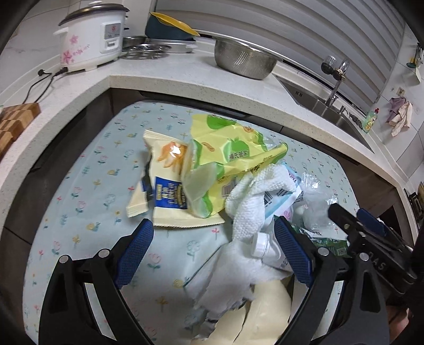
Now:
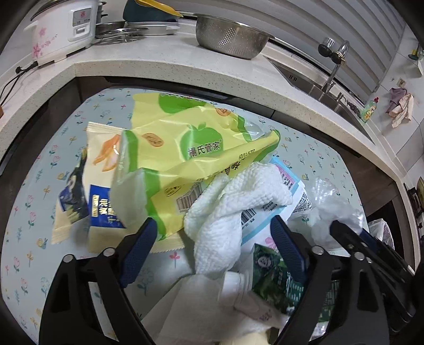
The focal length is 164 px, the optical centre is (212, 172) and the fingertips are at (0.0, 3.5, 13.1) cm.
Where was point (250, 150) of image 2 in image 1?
[269, 155]
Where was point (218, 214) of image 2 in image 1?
[252, 192]
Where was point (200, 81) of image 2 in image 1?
[224, 102]
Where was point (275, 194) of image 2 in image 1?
[285, 182]
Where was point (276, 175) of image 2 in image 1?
[285, 171]
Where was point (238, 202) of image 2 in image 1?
[264, 185]
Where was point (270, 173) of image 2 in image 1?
[282, 170]
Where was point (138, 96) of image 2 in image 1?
[194, 116]
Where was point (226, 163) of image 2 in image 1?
[255, 163]
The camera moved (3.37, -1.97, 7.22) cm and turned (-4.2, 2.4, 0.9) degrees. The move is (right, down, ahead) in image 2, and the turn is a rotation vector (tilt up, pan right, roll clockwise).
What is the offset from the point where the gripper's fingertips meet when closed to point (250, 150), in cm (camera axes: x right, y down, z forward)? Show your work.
Match in image 1: (269, 155)
Lens distortion: too large to triangulate
Depth: about 13.2 cm
Right of the camera = (x - centre x) * depth / focal length = (250 - 212) * 13.2 / 164 = 3.1 cm
Down from the camera = (y - centre y) * depth / focal length = (150 - 172) * 13.2 / 164 = -1.8 cm
Offset = (right, down, depth) - fingertips = (3.1, -1.8, 13.2) - (0.0, 3.5, 13.1) = (3.1, -5.3, 0.1) cm
Would closing now pinch that exact spot? no
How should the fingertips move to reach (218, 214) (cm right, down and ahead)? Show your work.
Match in image 1: (252, 192)
Lens distortion: small
With the camera's turn undone = (252, 192) rotated by (4.2, -2.4, -0.9) degrees = (245, 179)
Shift in y = 179 - 214 = -35 px
Pixels from centre = 179 - 172 = 7 px
Depth = (focal length * move down - pixels from centre * move ahead) / shift = (164 * (-1.97) - 7 * 7.22) / (-35) = (-323.08 - 50.54) / (-35) = -373.62 / (-35) = 10.7 cm
Right of the camera = (x - centre x) * depth / focal length = (218 - 212) * 10.7 / 164 = 0.4 cm
Down from the camera = (y - centre y) * depth / focal length = (214 - 172) * 10.7 / 164 = 2.7 cm
Offset = (right, down, depth) - fingertips = (0.4, 2.7, 10.7) - (0.0, 3.5, 13.1) = (0.4, -0.8, -2.4) cm
Would closing now pinch that exact spot? maybe
